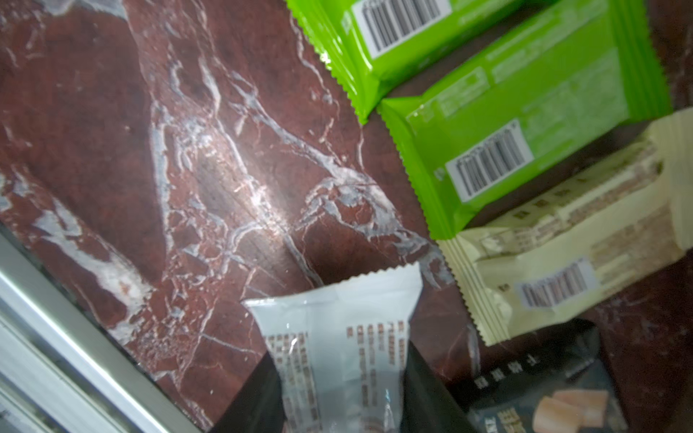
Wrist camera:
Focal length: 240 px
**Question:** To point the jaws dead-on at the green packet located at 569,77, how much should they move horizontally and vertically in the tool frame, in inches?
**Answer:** 2.8 right; 3.5 up

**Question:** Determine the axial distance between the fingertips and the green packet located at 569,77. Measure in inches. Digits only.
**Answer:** 0.9

